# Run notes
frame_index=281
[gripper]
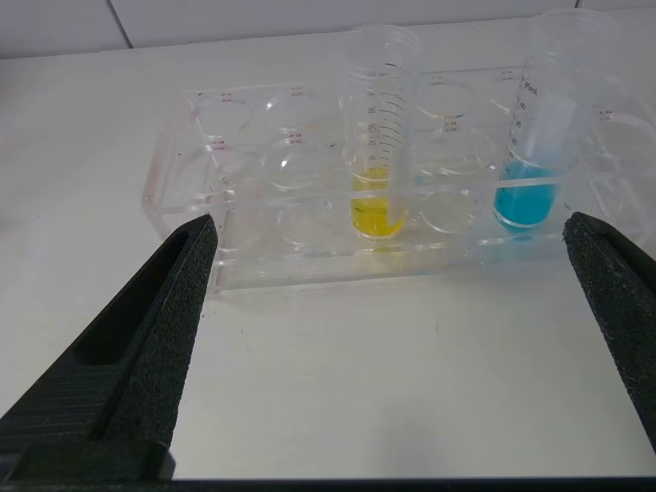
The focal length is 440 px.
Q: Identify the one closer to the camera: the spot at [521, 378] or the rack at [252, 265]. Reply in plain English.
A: The spot at [521, 378] is nearer.
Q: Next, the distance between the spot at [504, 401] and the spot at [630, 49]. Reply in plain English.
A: They're about 33.1 cm apart.
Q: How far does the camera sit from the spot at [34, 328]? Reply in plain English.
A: Close to 25.2 cm.
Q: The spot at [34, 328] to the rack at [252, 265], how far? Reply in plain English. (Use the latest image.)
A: 12.3 cm or so.
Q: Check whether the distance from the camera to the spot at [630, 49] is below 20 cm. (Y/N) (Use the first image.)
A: N.
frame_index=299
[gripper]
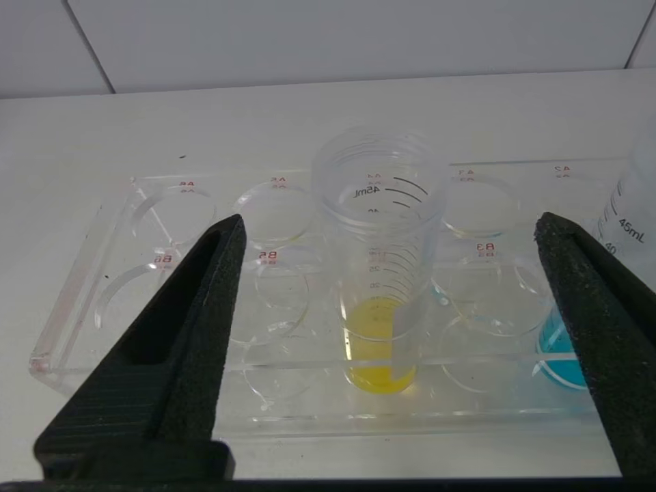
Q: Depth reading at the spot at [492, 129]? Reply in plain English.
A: Close to 29.8 cm.
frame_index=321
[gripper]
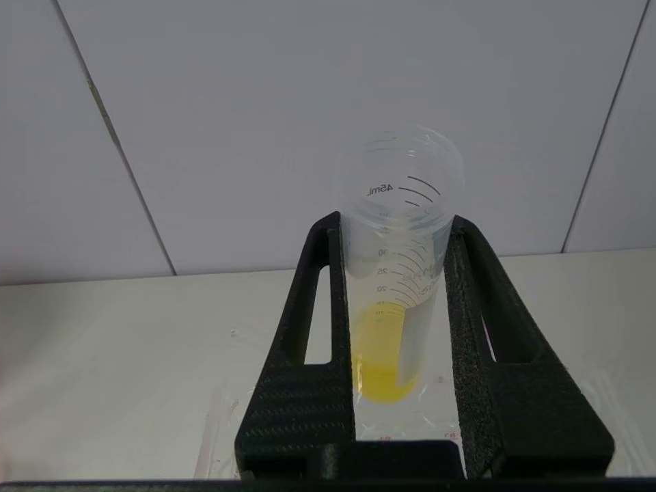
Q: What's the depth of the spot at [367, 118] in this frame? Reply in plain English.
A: 35.2 cm.
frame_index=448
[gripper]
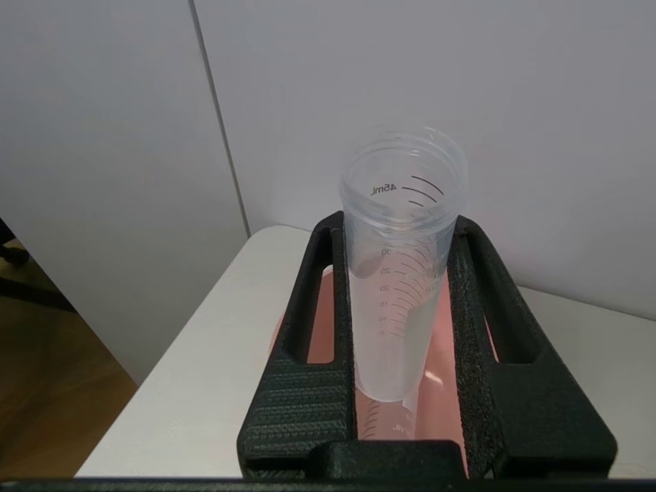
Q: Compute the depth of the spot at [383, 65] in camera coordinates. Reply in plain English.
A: Looks like 27.2 cm.
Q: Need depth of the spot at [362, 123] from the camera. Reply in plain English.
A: About 30.8 cm from the camera.
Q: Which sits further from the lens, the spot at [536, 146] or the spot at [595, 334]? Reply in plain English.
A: The spot at [595, 334] is farther.
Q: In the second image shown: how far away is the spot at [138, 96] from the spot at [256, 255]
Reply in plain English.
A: That's roughly 19.5 cm.
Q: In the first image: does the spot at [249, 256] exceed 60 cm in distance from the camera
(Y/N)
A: N.
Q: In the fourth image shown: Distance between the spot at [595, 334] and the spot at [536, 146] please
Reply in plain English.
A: That's roughly 16.5 cm.
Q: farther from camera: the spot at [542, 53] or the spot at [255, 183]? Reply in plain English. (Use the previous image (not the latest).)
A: It would be the spot at [255, 183].
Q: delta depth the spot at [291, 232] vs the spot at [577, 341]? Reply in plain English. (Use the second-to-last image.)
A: It's 6.9 cm deeper.
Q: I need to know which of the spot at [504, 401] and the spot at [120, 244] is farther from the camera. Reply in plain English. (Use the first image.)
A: The spot at [120, 244] sits farther back.
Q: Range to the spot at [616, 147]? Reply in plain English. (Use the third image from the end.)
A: 27.8 cm, roughly.
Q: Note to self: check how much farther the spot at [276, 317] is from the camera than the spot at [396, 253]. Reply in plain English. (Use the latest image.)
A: Roughly 25.9 cm.
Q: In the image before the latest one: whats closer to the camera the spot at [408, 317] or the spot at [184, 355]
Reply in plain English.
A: The spot at [408, 317], it seems.
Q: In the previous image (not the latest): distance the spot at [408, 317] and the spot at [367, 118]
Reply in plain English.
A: About 25.7 cm, straight-line.
